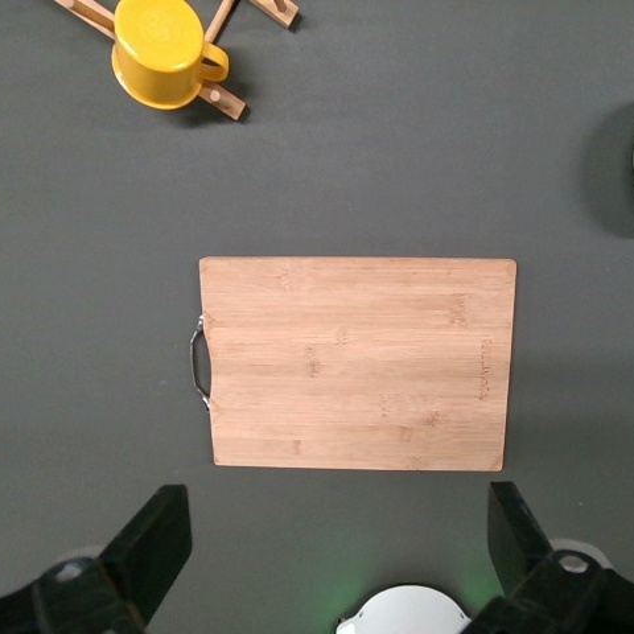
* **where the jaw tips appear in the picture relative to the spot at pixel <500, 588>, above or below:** Above.
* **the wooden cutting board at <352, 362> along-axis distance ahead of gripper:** 39.3 centimetres.
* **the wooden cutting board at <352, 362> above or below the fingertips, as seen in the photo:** Above.
